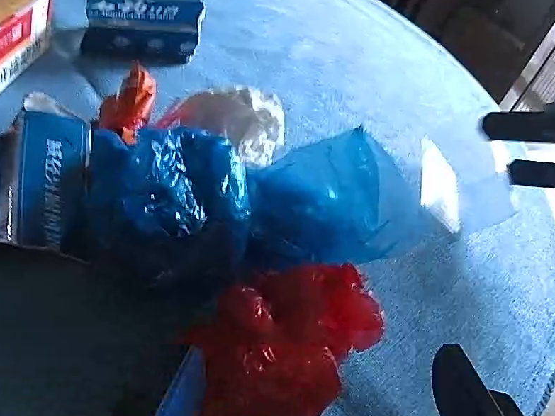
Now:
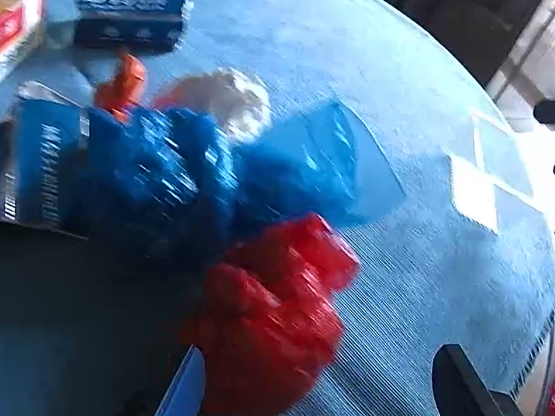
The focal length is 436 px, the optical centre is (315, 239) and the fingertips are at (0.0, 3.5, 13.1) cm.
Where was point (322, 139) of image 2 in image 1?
[343, 167]
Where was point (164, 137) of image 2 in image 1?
[174, 162]
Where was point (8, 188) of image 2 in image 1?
[8, 207]
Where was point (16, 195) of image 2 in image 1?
[16, 214]
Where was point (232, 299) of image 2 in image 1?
[241, 333]
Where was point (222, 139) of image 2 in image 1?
[236, 164]
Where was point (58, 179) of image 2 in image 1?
[61, 198]
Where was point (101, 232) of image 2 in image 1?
[106, 259]
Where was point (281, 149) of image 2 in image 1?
[299, 176]
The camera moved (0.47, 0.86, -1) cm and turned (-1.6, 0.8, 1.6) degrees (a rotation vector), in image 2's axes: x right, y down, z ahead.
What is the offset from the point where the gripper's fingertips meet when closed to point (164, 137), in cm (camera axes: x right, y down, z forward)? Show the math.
In image 1: (174, 162)
Lens distortion: too large to triangulate
Depth by eye ≈ 15.9 cm
Right of the camera ≈ -5.9 cm
Down from the camera ≈ -4.0 cm
From the fingertips = (right, down, depth) - fingertips = (-5.9, -4.0, 15.9) - (0.0, 3.5, 13.1) = (-5.9, -7.5, 2.8) cm
Between the fingers? no
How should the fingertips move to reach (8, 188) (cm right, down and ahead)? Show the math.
In image 1: (8, 207)
Lens distortion: too large to triangulate
Depth by eye ≈ 15.9 cm
Right of the camera ≈ -13.7 cm
Down from the camera ≈ -2.3 cm
From the fingertips = (right, down, depth) - fingertips = (-13.7, -2.3, 15.9) - (0.0, 3.5, 13.1) = (-13.7, -5.8, 2.8) cm
Between the fingers? no
